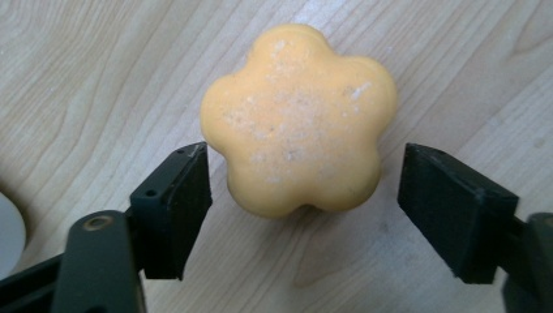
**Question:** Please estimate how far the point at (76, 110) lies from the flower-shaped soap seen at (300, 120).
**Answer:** 4.4 inches

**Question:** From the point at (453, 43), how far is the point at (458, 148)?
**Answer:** 1.6 inches

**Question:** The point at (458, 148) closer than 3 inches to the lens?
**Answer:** nope

